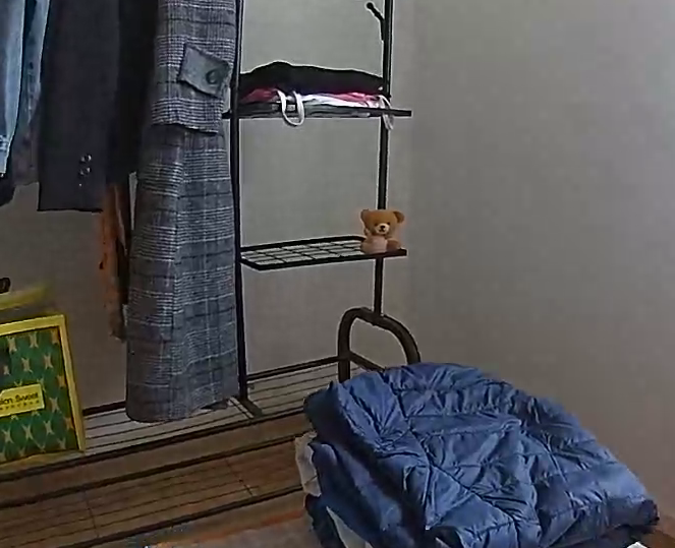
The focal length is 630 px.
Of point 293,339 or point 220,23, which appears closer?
point 220,23

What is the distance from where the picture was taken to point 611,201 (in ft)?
4.296

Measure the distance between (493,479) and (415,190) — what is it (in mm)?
1393

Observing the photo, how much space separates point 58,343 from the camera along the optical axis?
1.026 metres

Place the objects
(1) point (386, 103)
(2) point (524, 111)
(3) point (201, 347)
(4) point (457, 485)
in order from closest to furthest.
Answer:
(4) point (457, 485) → (3) point (201, 347) → (1) point (386, 103) → (2) point (524, 111)

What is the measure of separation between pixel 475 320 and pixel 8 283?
3.917 ft

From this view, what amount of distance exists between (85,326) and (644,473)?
1.334 m

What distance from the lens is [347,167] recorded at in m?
1.766

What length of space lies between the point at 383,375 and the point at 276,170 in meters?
1.006

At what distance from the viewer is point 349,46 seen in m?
1.708

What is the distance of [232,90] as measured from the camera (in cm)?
121.2

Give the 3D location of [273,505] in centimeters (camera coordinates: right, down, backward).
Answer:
(-15.1, 51.9, -135.1)

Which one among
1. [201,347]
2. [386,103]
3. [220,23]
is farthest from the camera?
[386,103]

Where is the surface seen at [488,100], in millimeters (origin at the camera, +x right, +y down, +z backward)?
(391, -477, -1615)

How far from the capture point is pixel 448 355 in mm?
1812

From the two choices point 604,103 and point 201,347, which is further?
point 604,103

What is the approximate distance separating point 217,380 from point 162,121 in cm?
49.2

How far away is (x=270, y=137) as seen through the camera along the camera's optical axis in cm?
163.6

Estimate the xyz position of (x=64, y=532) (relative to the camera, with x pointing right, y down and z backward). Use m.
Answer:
(-0.615, 0.540, -1.209)

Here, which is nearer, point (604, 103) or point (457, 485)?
point (457, 485)

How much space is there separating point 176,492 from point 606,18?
1496 mm

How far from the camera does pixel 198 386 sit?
1106mm

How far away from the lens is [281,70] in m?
1.180
